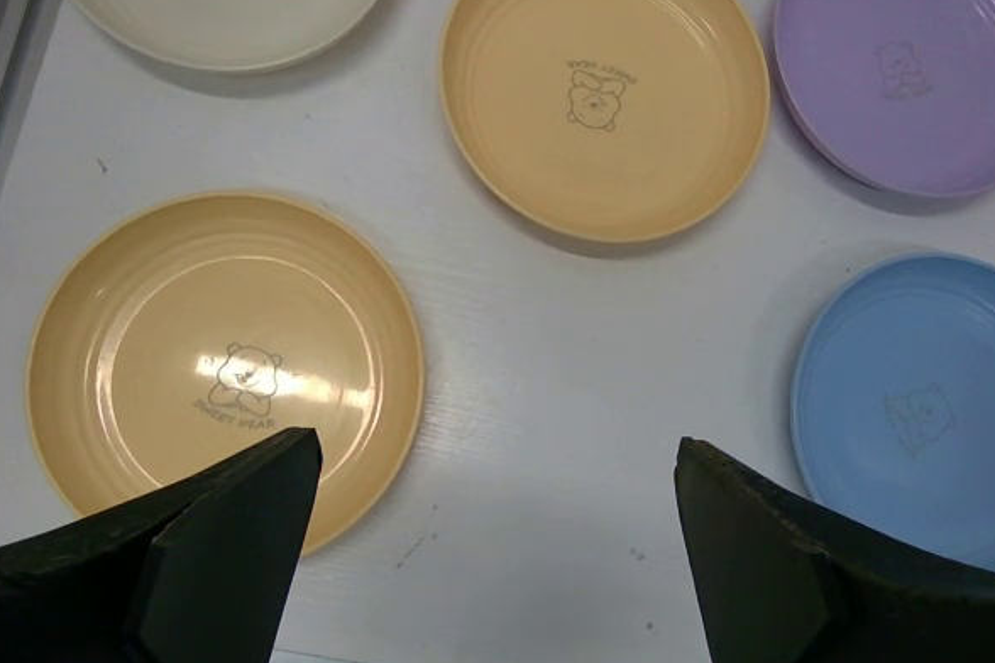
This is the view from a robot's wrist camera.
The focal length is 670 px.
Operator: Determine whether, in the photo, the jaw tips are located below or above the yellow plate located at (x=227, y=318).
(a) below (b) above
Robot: a
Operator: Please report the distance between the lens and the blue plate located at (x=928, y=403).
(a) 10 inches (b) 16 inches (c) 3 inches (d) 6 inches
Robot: b
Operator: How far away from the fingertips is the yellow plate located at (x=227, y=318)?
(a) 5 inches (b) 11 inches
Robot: b
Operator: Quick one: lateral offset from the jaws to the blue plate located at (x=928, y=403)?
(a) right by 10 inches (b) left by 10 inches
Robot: a
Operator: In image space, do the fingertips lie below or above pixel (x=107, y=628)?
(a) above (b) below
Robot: a
